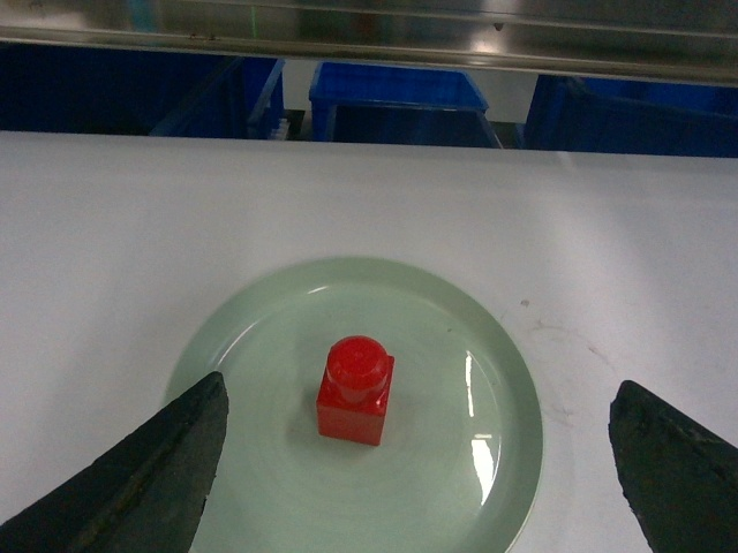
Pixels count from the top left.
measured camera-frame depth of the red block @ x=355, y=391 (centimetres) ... 19.6
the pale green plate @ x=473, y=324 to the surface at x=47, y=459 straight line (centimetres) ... 22.5
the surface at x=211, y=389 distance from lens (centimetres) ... 9.1
